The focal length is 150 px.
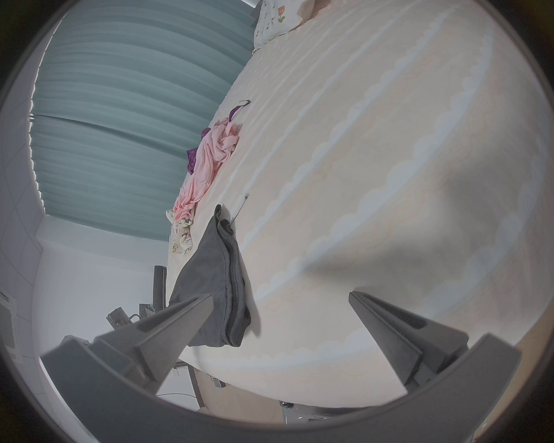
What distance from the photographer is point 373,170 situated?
0.099 m

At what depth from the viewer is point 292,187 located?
0.533ft

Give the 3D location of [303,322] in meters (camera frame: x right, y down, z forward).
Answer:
(0.023, 0.087, 0.113)

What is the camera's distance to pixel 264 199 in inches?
7.74

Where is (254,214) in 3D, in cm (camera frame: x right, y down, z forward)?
(-3.0, -1.1, 20.8)

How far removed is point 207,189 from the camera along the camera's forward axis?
43.2cm

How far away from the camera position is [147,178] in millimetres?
1410

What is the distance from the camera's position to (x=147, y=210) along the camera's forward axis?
173.0 centimetres

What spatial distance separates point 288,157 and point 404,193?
5.38 inches

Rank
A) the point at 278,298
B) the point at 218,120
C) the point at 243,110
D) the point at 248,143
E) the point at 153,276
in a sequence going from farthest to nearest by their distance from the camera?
the point at 153,276
the point at 218,120
the point at 243,110
the point at 248,143
the point at 278,298

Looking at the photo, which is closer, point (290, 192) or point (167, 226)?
point (290, 192)

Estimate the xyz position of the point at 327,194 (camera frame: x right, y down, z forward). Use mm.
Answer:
(45, -24, 127)

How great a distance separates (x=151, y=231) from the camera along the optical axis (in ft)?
6.660

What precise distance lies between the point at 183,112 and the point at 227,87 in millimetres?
473

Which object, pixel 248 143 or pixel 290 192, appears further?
pixel 248 143

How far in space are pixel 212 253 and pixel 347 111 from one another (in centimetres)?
27.9

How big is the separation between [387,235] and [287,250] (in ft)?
0.299

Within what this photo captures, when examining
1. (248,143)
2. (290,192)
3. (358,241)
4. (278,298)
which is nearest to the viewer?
(358,241)

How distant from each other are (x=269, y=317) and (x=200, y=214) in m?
0.392

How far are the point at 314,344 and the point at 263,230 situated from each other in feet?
0.439

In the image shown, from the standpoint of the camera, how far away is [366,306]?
0.065 m

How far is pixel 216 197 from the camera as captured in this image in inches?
13.71

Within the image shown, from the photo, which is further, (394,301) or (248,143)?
(248,143)
